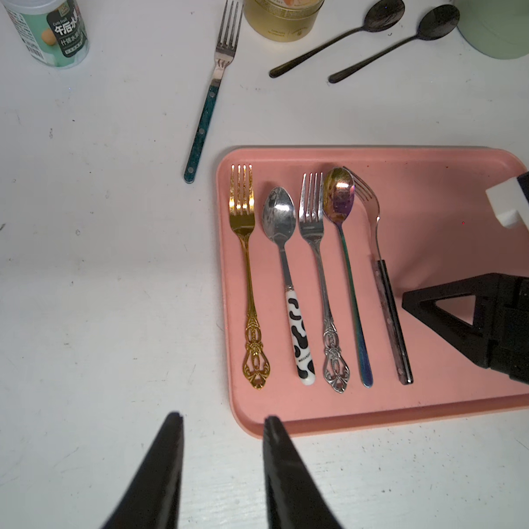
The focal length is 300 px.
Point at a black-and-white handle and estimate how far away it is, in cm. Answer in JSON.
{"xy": [294, 314], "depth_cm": 28.7}
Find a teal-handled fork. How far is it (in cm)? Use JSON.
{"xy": [227, 50], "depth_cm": 36.3}
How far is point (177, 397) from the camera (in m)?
0.270
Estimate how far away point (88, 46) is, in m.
0.343
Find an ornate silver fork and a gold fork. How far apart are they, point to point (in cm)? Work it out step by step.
Ornate silver fork: at (335, 370), depth ≈ 28.9 cm
Gold fork: at (241, 195), depth ≈ 31.0 cm
Difference in the image plane ≈ 18.7 cm
Depth difference = 31.0 − 28.9 = 2.1 cm
Distance = √(difference in the image plane² + depth difference²) = √(18.7² + 2.1²) = 18.8 cm
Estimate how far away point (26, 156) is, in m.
0.307
